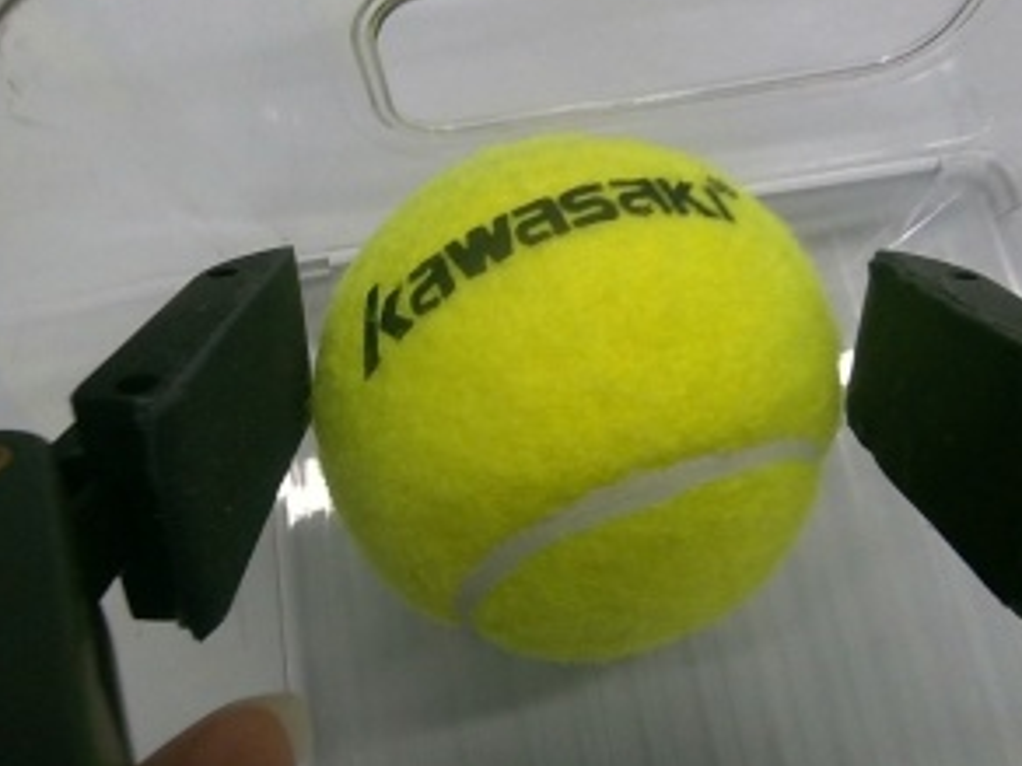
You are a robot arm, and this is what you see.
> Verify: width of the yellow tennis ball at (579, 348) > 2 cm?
Yes.
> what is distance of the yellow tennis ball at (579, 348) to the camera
2.6 in.
